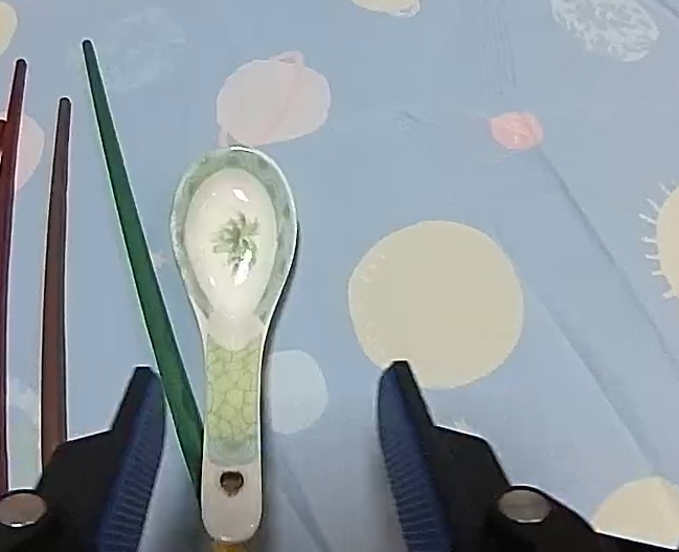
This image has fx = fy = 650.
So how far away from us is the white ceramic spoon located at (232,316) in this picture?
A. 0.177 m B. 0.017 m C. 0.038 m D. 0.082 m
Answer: A.
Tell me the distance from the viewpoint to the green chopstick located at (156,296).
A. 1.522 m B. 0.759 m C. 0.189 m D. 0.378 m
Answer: C.
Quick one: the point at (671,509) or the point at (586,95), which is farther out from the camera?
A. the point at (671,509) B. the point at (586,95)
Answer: B.
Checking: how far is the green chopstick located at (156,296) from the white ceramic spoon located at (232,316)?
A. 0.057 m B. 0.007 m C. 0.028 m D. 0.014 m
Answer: C.
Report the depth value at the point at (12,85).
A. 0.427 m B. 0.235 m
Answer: B.
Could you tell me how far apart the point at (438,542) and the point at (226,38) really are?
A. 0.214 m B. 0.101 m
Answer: A.
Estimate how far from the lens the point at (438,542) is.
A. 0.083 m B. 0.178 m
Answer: A.
